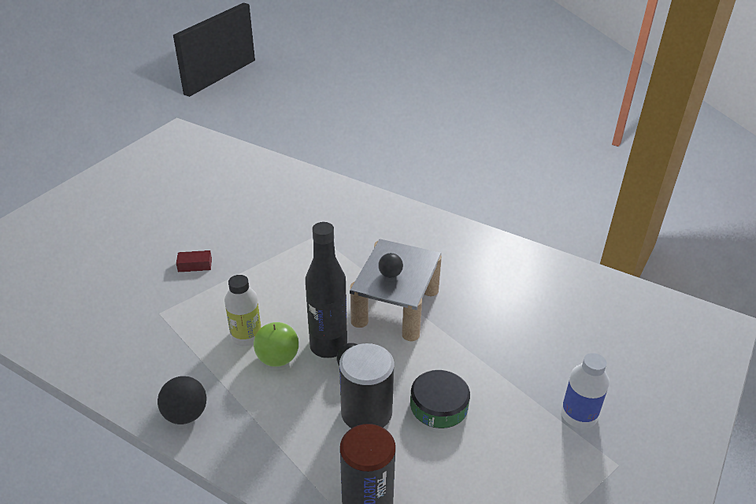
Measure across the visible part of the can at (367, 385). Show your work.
Real size ≈ 7.1 cm
Opposite edges: (340, 385), (393, 385)
Size in the image = 393 - 340 = 53 px
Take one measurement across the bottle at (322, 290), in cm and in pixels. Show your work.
Real size ≈ 5.7 cm
Opposite edges: (305, 291), (345, 289)
Size in the image = √((345 - 305)² + (291 - 289)²) = 40 px
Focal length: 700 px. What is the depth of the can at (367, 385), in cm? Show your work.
Distance = focal length · real size / size in the image = 700 · 7.1 / 53 = 93.8 cm
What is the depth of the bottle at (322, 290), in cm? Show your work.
Distance = focal length · real size / size in the image = 700 · 5.7 / 40 = 99.8 cm
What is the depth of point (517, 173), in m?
2.933
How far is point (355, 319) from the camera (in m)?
1.139
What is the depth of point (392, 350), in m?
1.112
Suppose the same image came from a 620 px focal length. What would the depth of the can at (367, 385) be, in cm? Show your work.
Distance = focal length · real size / size in the image = 620 · 7.1 / 53 = 83.1 cm
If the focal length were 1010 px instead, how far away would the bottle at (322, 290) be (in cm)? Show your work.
Distance = focal length · real size / size in the image = 1010 · 5.7 / 40 = 143.9 cm
